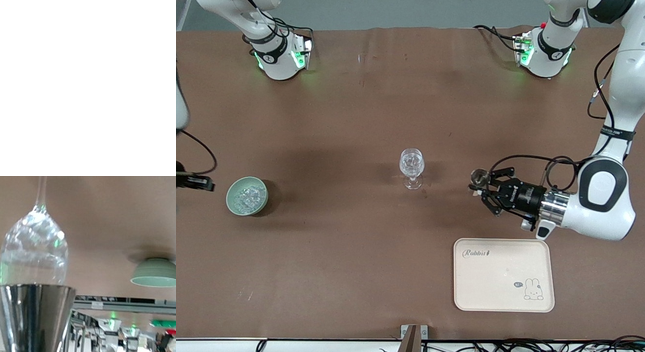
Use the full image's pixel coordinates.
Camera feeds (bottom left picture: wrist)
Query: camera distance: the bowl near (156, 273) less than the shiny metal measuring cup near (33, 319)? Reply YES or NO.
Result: NO
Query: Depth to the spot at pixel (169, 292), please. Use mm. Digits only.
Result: 1317
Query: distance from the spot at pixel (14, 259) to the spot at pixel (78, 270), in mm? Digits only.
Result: 717
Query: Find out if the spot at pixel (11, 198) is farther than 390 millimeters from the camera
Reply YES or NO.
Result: YES
